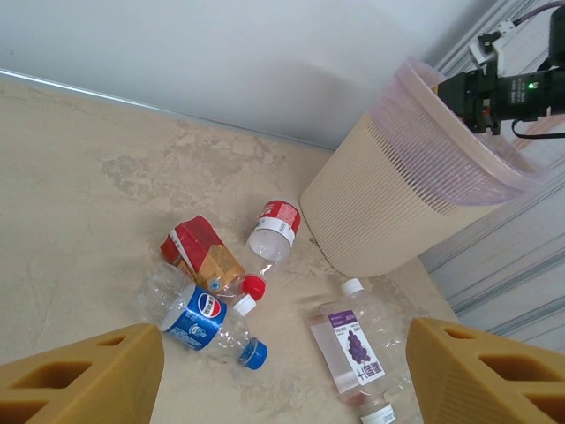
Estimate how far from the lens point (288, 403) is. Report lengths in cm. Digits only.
39.4
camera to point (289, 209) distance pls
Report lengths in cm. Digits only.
51.5
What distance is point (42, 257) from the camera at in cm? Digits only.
34.5
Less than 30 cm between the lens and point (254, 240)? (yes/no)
No.
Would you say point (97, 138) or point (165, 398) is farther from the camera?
point (97, 138)
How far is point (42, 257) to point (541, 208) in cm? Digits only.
84.4
